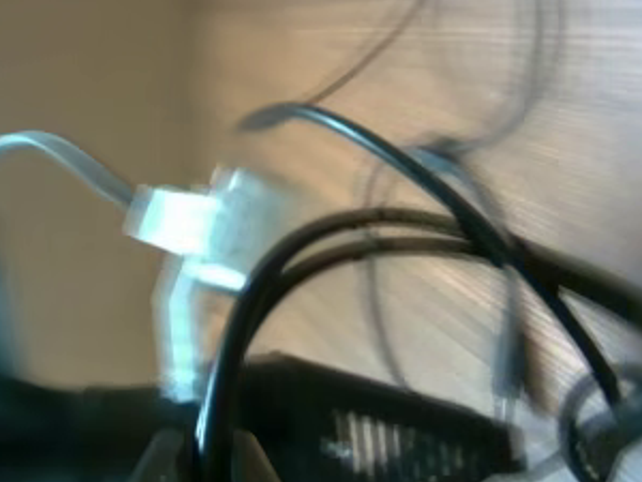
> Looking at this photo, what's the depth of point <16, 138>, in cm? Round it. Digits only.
73
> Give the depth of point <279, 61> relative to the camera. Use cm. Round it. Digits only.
51
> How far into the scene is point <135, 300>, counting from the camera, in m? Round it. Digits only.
0.87
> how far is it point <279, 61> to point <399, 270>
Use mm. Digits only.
210
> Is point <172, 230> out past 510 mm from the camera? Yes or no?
No.
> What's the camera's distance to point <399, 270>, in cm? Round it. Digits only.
39
